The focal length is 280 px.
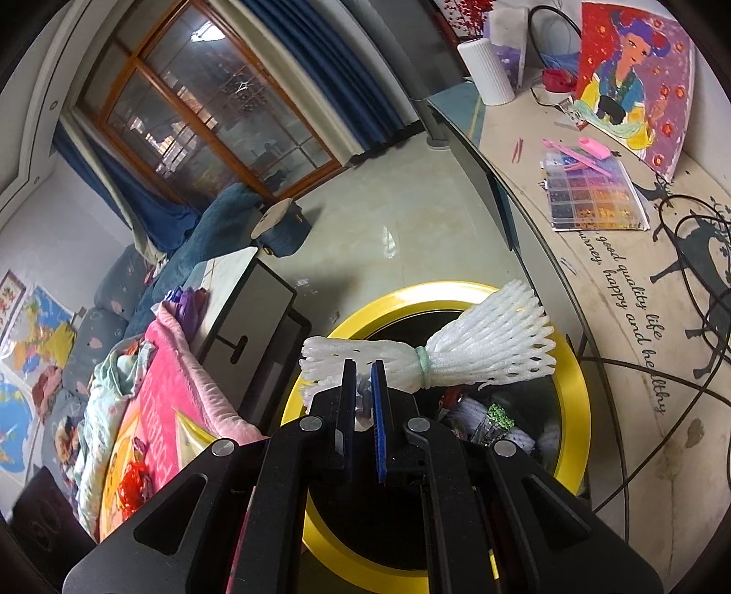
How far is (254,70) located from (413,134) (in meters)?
1.338

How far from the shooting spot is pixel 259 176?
7.513 ft

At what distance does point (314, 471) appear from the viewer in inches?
2.60

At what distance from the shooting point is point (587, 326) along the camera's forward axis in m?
0.216

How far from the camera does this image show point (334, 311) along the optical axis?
1.144 m

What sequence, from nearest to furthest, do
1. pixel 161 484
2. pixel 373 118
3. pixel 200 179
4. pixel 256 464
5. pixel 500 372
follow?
pixel 256 464, pixel 500 372, pixel 161 484, pixel 373 118, pixel 200 179

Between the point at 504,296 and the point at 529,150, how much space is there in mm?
447

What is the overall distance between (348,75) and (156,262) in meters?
2.269

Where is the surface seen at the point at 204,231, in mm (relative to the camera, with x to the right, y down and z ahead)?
(-1102, -475, 1682)

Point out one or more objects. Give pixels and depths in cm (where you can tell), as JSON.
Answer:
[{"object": "long table", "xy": [608, 256]}, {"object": "small grey stand", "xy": [249, 311], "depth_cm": 90.2}, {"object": "painting", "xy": [635, 69]}, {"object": "yellow bin", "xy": [571, 402], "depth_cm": 13.3}, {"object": "white foam net", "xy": [484, 341]}, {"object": "white vase", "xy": [487, 69]}]

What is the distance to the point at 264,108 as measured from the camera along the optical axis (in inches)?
69.70

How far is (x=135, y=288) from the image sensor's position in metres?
2.244

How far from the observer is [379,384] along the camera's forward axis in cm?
10.1

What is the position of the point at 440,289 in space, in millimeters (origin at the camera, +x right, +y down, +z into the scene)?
(69, -10, 246)

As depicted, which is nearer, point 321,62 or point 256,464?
point 256,464

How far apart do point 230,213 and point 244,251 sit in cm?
125.4

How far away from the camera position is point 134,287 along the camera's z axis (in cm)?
224.2

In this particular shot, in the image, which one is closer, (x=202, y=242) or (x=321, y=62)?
(x=321, y=62)
